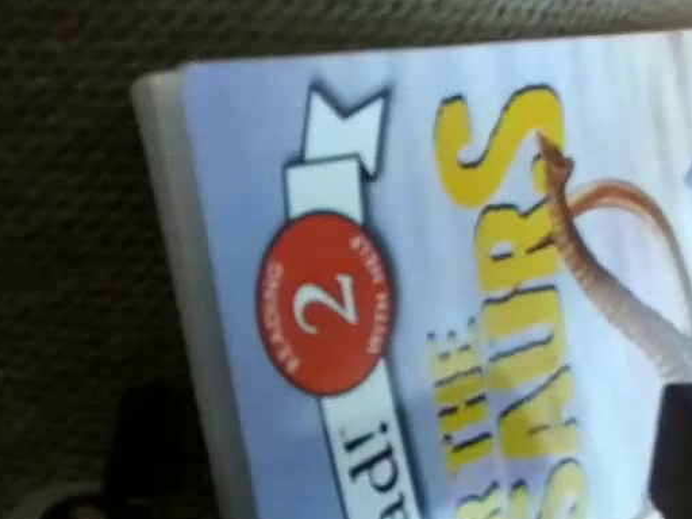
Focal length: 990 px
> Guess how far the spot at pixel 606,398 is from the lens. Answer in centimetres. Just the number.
18.1
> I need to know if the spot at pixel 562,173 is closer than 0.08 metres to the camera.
No
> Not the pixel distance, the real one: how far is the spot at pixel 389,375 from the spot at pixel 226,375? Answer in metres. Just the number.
0.028
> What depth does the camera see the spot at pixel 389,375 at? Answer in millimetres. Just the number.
145
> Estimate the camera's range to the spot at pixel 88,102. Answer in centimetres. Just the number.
14.3
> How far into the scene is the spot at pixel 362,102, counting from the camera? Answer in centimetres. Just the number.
14.2
